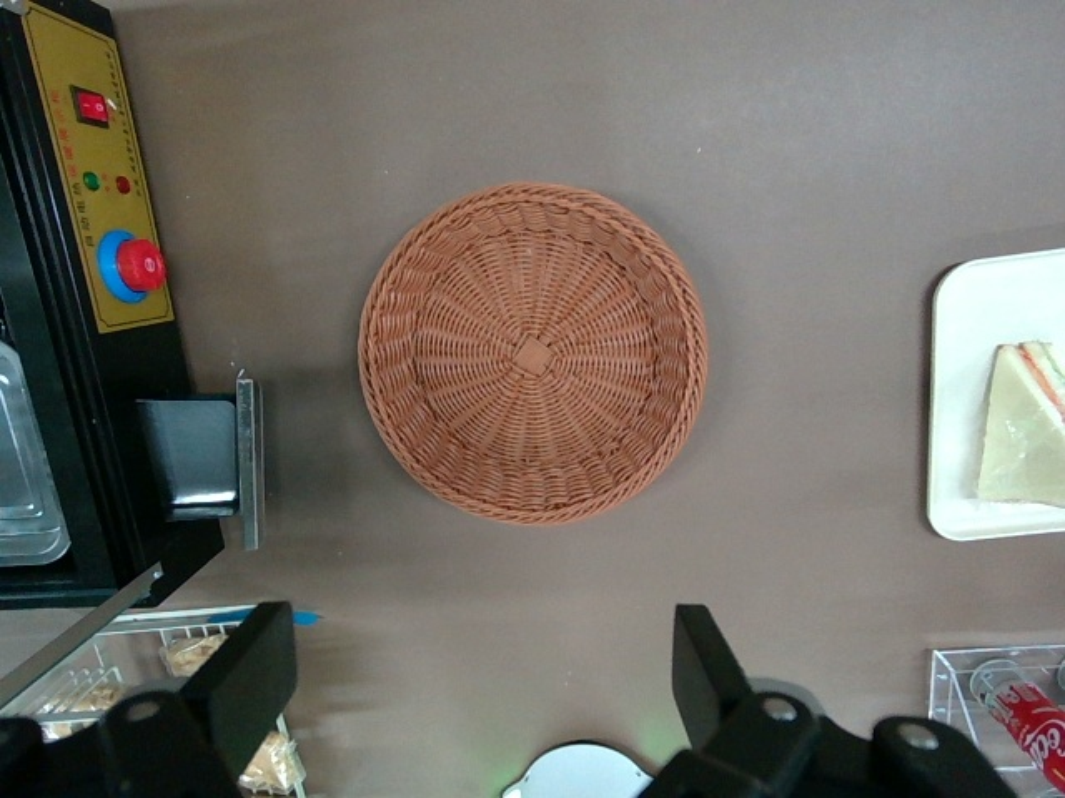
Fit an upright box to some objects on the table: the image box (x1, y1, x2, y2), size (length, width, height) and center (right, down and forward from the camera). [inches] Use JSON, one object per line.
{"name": "round wicker basket", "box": [359, 183, 707, 524], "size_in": [11.2, 11.1, 2.3], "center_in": [-0.1, -1.4, 22.3]}

